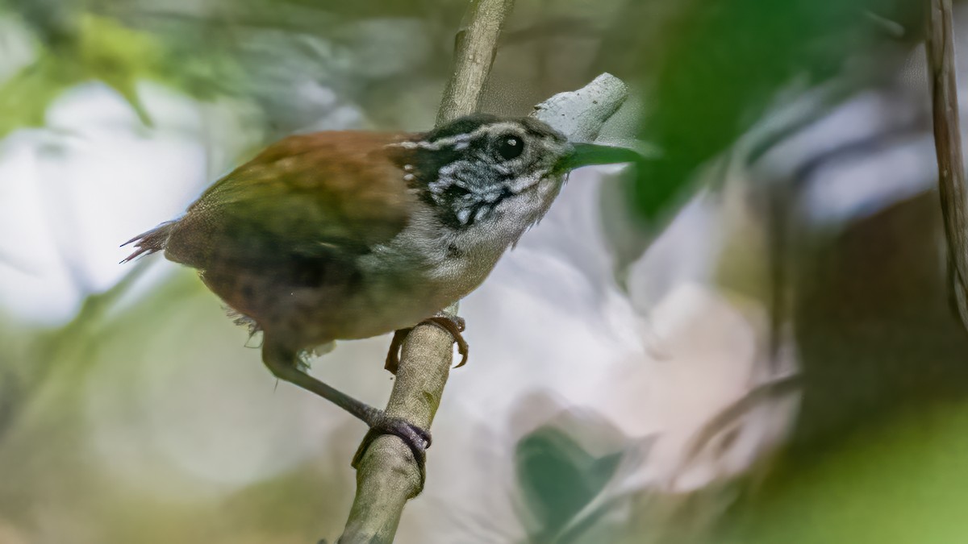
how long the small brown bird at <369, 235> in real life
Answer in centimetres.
10.3 cm.

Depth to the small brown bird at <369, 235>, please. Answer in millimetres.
241 mm.

